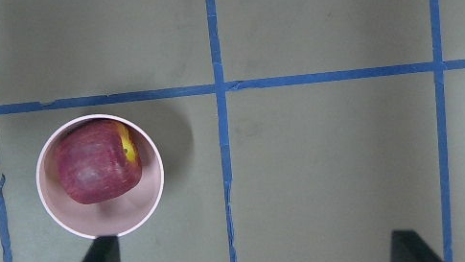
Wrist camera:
To get my fingers lined up with the apple at pixel (97, 155), which way and how far do I move sideways? Use a full sentence.
Answer: The TCP must translate sideways to align with the apple at pixel (97, 155), by 0.126 m to the left.
Give the horizontal offset in the image from the fingertips to the bowl at pixel (120, 215). Use a full sentence.
Answer: To be in line with the bowl at pixel (120, 215), the fingertips should slide 0.115 m to the left.
In the approach direction, what's the distance between the fingertips and the bowl at pixel (120, 215)? Use a full sentence.
Answer: The approach depth from the fingertips to the bowl at pixel (120, 215) is about 0.281 m.
